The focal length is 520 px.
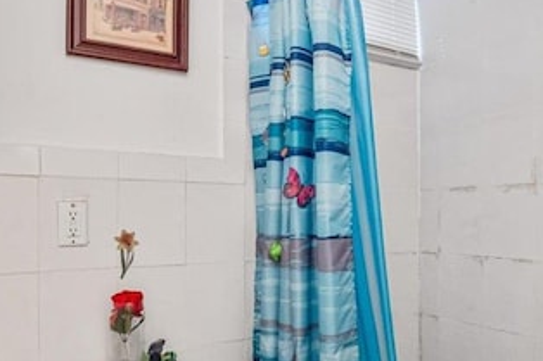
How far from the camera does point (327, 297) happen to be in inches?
50.0

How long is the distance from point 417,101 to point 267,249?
3.14ft

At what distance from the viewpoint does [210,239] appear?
159 cm

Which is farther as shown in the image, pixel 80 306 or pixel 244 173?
pixel 244 173

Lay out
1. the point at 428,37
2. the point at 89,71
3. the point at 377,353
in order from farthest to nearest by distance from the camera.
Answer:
the point at 428,37
the point at 89,71
the point at 377,353

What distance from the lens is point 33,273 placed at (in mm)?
1347

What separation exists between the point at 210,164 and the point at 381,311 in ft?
2.24

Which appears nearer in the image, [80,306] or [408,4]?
[80,306]

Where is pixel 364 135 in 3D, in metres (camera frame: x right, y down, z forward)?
(0.23, -0.11, 1.32)

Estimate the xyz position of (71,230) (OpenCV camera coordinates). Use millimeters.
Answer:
(-525, 137, 1396)

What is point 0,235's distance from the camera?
4.34ft

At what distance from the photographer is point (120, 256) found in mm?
1451

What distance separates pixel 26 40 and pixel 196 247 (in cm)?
71

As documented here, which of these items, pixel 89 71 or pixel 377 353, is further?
pixel 89 71

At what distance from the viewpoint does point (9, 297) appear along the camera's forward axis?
4.32 feet

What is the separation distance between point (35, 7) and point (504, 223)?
151cm

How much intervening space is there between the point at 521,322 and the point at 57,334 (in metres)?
1.37

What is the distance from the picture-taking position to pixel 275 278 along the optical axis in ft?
4.89

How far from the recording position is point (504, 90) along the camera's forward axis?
171 cm

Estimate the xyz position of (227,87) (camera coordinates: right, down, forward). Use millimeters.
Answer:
(-134, -284, 1672)

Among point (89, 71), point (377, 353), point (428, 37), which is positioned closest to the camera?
point (377, 353)

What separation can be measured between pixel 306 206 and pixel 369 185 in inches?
7.3

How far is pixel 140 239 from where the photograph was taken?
1482 millimetres
